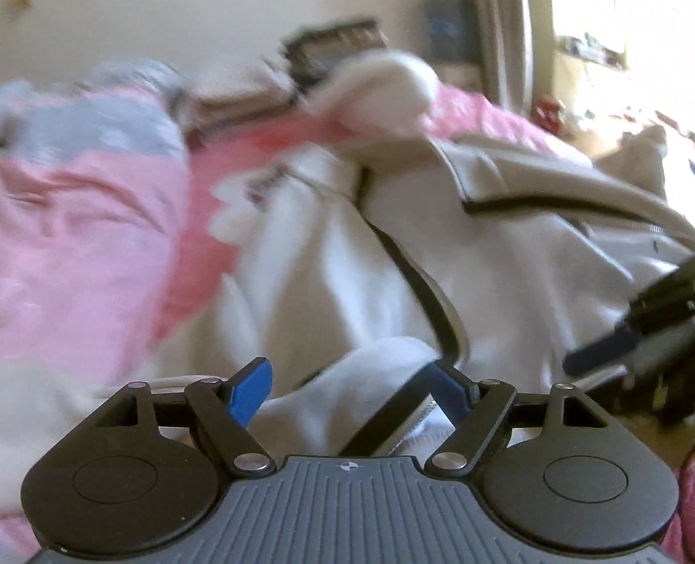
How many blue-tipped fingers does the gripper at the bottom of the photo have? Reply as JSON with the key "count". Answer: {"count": 2}
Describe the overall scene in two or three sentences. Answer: A pale garment with dark trim is spread out over pink bedding in what looks like a bedroom. More folded or bundled fabric sits in the blurry background, and a bright area shows at the upper right. Dark gripper parts are visible along the bottom and at the right edge.
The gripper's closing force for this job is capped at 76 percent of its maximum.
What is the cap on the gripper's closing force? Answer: The closing force is capped at 76 percent of its maximum.
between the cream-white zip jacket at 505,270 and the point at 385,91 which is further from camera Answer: The point at 385,91.
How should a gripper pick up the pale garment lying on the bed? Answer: Pinch a loose fold of the fabric gently and lift slowly, keeping clear of the zip so it doesn't snag.
